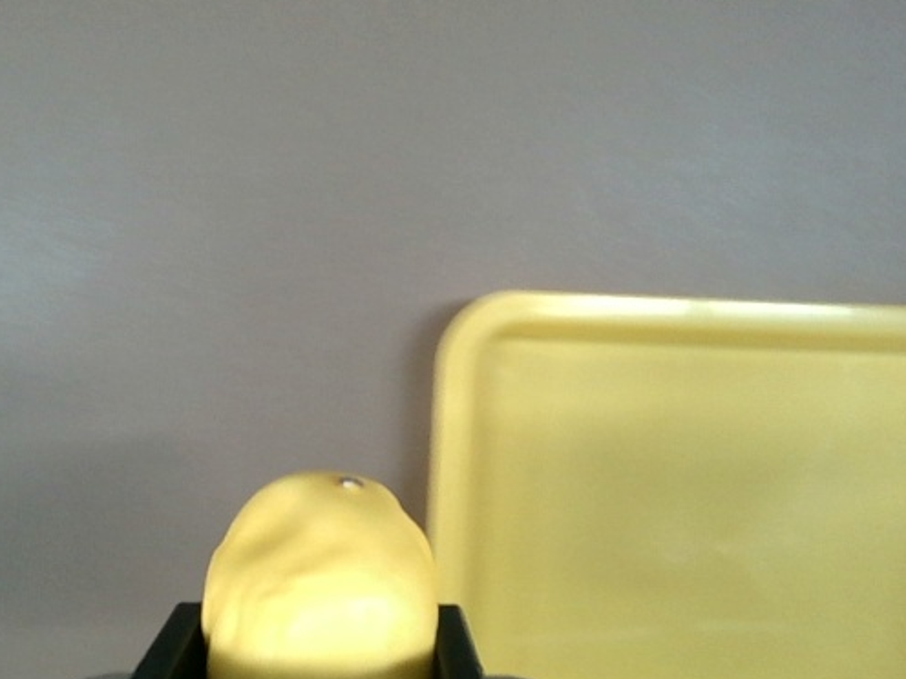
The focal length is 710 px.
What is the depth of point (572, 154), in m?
0.344
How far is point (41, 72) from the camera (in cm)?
33.1
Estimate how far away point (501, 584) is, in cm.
37.5
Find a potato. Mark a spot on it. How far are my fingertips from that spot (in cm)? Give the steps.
Where the fingertips would meet: at (319, 671), depth ≈ 16.4 cm
Potato: at (316, 652), depth ≈ 13.7 cm
Forward = object depth − fingertip depth = 13.7 − 16.4 = -2.7 cm
Right of the fingertips ≈ 0.1 cm
Down from the fingertips ≈ -1.4 cm
Distance = √(forward² + right² + down²) = √((-2.7)² + 0.1² + (-1.4)²) = 3.0 cm
